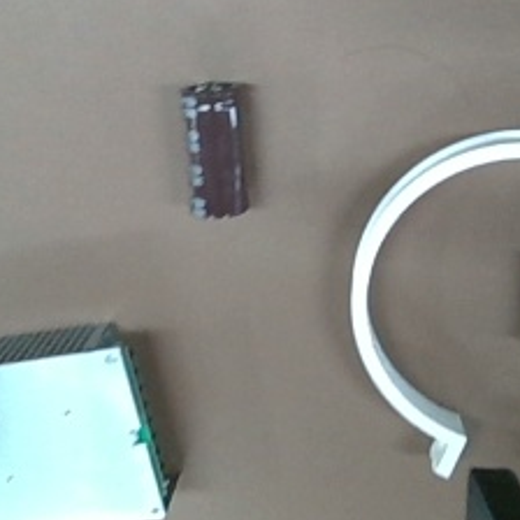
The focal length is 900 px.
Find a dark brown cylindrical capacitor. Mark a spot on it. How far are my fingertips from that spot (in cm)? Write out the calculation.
Where the fingertips would meet: at (201, 517), depth: about 16.4 cm
Dark brown cylindrical capacitor: at (212, 103), depth: about 42.1 cm
Forward = object depth - fingertip depth = 42.1 - 16.4 = 25.7 cm
Right of the fingertips: about -1.1 cm
Down from the fingertips: about -9.7 cm
Distance = sqrt(forward^2 + right^2 + down^2) = sqrt(25.7^2 + (-1.1)^2 + (-9.7)^2) = 27.5 cm
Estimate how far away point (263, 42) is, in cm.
43.4
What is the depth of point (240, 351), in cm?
47.8
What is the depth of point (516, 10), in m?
0.417
